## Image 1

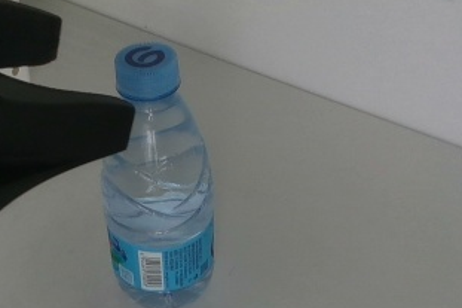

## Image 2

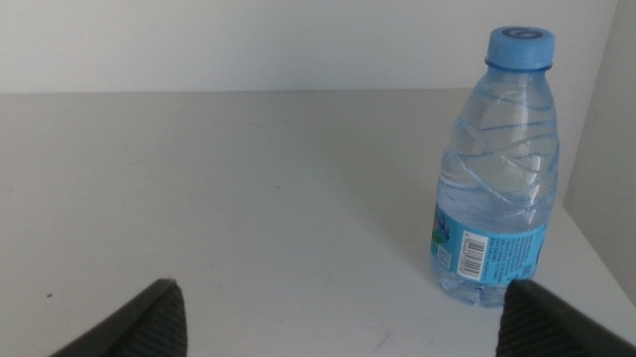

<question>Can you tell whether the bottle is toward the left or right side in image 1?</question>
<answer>left</answer>
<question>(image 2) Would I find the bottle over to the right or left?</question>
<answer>right</answer>
